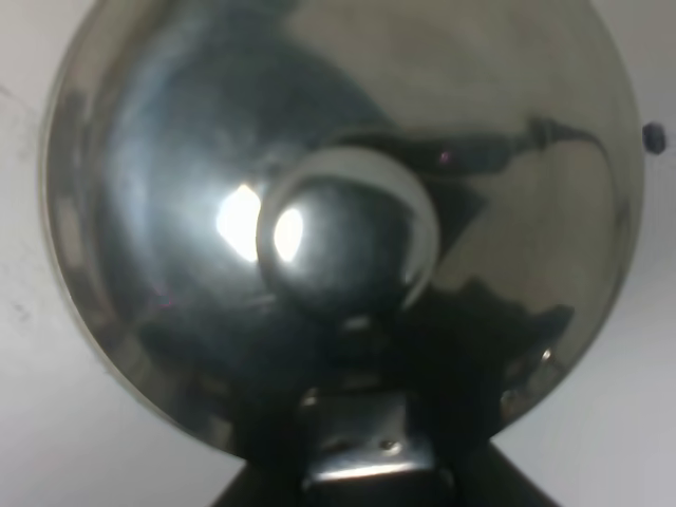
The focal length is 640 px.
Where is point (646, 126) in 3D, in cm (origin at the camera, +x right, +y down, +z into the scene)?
(10.3, -4.3, 21.8)

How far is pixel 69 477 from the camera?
23.7 centimetres

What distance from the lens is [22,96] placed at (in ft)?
0.706

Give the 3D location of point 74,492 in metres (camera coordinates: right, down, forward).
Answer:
(-0.098, 0.087, 0.238)

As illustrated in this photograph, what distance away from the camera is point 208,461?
23.7cm

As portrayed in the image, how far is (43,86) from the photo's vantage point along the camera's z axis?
214 millimetres

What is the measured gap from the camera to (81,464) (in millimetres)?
237

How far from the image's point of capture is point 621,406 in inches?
9.29

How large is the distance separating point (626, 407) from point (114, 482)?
0.620ft

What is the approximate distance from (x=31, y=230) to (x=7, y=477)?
3.64 inches

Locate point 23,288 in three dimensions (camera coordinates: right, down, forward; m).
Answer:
(-0.110, 0.012, 0.226)

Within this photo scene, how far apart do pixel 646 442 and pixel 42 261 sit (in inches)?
8.89

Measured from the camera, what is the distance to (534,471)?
23.9cm

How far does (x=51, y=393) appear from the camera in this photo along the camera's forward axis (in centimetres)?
23.3

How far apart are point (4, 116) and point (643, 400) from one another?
244mm

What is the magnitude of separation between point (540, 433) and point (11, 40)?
0.746 feet

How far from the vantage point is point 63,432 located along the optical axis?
0.235 m
